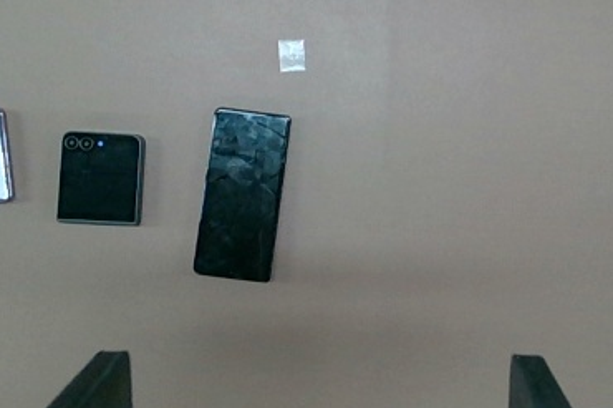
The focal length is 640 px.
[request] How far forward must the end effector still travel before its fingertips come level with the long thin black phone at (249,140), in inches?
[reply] 17.3
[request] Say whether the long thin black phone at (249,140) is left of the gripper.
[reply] yep
